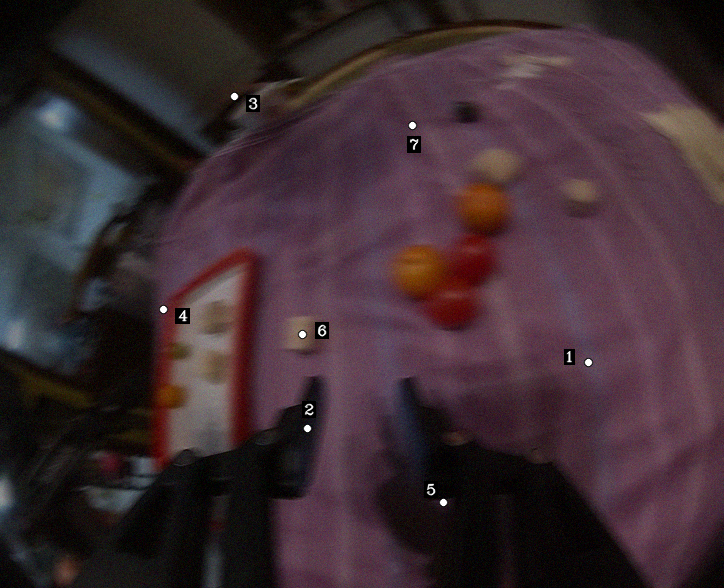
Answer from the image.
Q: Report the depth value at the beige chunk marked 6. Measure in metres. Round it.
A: 0.21m
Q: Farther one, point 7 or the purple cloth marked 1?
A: point 7
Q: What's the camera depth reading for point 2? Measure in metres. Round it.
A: 0.08m
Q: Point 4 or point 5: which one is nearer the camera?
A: point 5
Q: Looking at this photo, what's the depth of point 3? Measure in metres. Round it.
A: 1.17m
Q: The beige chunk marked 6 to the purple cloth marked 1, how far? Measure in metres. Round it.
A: 0.20m
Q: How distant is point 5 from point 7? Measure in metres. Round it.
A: 0.33m
